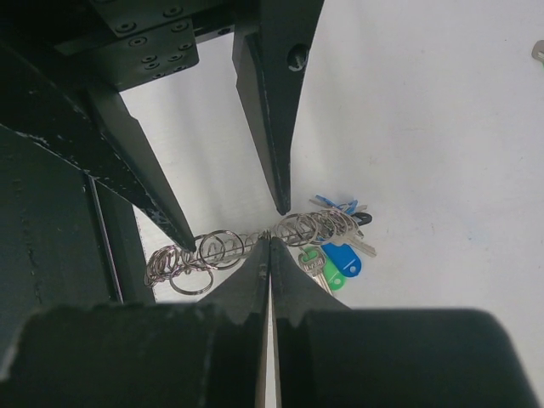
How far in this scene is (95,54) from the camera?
0.110 meters

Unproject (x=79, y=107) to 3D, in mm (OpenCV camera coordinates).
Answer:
(-52, -27, 88)

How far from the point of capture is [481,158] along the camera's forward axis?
31.5cm

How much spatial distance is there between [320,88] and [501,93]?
17.6cm

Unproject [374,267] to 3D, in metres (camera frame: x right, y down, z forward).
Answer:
(0.094, 0.055, 0.308)

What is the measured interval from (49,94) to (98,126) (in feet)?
0.051

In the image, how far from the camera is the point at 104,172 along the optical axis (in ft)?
0.355

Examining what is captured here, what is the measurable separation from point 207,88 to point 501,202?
30.0 cm

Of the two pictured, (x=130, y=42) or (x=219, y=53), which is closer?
(x=130, y=42)

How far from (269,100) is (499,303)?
0.318 meters

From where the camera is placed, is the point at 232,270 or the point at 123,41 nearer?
the point at 123,41

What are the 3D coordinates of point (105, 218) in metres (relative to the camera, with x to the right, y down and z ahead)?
(-0.155, 0.010, 0.306)

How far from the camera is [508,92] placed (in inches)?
12.54

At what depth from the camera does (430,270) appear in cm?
30.9

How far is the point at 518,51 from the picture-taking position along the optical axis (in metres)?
0.320

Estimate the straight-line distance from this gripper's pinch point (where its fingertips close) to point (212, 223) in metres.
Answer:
0.167

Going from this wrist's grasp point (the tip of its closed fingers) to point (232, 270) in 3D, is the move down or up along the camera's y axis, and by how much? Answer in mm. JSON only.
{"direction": "down", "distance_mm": 40}

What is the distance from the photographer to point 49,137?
0.297 ft

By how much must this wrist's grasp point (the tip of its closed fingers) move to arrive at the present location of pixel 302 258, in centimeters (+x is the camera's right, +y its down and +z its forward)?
(2.8, 2.8, 15.3)

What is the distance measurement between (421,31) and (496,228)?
20.2 cm

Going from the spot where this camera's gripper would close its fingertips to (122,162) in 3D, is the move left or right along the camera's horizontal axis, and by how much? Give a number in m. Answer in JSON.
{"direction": "left", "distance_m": 0.048}

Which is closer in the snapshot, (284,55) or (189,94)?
(284,55)

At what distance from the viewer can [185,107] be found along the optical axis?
0.311 m

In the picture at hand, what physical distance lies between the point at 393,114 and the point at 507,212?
14.3 centimetres

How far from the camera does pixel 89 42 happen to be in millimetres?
102
